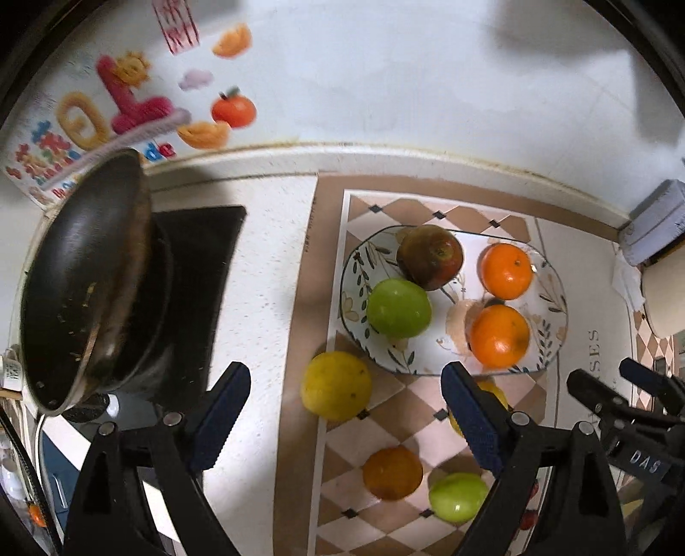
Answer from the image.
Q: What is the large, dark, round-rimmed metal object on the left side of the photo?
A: It is a cooking pan that looks like a wok.
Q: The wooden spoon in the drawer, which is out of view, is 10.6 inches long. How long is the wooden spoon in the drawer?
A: The wooden spoon is 10.6 inches long.
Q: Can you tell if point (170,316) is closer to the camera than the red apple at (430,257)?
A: no
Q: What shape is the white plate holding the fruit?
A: Oval
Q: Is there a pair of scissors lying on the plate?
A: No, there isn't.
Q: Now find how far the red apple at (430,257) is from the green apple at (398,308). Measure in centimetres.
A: 5.6 cm
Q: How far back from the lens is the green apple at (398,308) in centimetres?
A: 21.7 cm
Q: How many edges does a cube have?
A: A cube has 12 edges.
